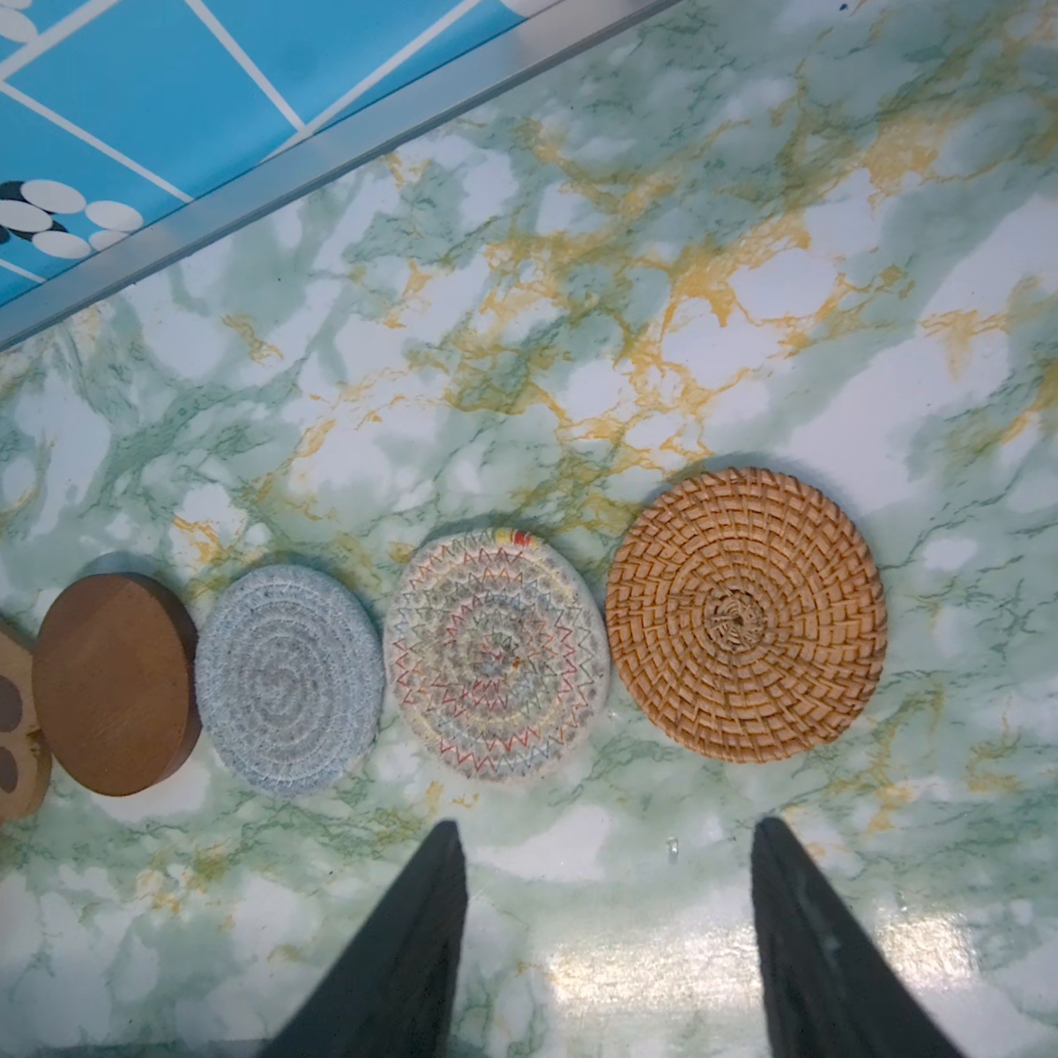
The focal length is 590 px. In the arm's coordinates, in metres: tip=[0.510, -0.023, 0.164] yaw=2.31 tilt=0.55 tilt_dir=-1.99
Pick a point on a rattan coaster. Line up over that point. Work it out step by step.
Rattan coaster: pixel (743, 600)
Spot straight below the gripper: (678, 669)
Offset right in the picture ~ 0.025 m
Offset up in the picture ~ 0.026 m
Picture right, in the arm's axes = (cos(yaw), sin(yaw)) = (cos(2.31), sin(2.31)) = (-0.674, 0.739)
Picture up, in the arm's axes = (-sin(yaw), cos(yaw)) = (-0.739, -0.674)
Move = offset right * picture right + offset up * picture up = 0.025 * (-0.674, 0.739) + 0.026 * (-0.739, -0.674) = (-0.036, 0.001) m
Target = tip + move = (0.510, -0.023) + (-0.036, 0.001) = (0.474, -0.022) m
Distance to move = sqrt((-0.036)**2 + 0.001**2) = 0.036 m
Lined up already (within 0.02 m)? 0.036 >= 0.02, so no
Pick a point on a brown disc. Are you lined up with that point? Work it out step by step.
Brown disc: pixel (114, 648)
Spot straight below the gripper: (678, 669)
Offset right in the picture ~ -0.283 m
Offset up in the picture ~ -0.006 m (as if seen from straight overhead; perspective puts the point's pixel above the landing spot)
Picture right, in the arm's axes = (cos(yaw), sin(yaw)) = (cos(2.31), sin(2.31)) = (-0.674, 0.739)
Picture up, in the arm's axes = (-sin(yaw), cos(yaw)) = (-0.739, -0.674)
Move = offset right * picture right + offset up * picture up = -0.283 * (-0.674, 0.739) + (-0.006) * (-0.739, -0.674) = (0.195, -0.205) m
Target = tip + move = (0.510, -0.023) + (0.195, -0.205) = (0.705, -0.228) m
Distance to move = sqrt(0.195**2 + (-0.205)**2) = 0.283 m
Lined up (within 0.02 m)? 0.283 >= 0.02, so no
